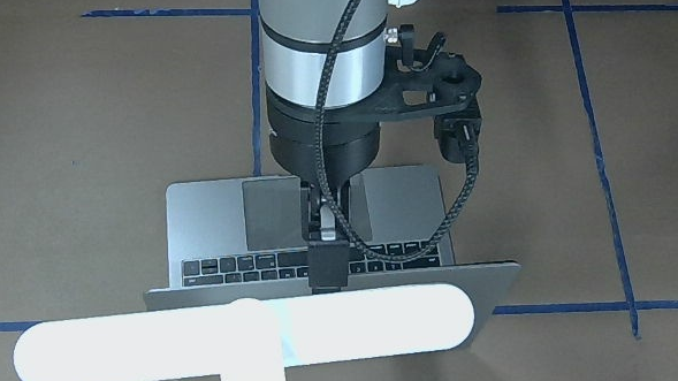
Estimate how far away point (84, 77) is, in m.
0.948
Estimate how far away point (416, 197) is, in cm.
89.1
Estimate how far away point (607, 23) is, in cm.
101.5
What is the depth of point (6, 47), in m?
0.962
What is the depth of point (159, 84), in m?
0.951
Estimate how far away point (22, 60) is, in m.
0.958
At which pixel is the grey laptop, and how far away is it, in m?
(236, 239), 0.861 m
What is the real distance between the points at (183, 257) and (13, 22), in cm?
38.5
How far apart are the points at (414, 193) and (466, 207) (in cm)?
6.4
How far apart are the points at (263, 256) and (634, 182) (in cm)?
44.0
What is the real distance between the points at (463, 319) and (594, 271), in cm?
44.8
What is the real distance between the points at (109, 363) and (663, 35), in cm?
84.7
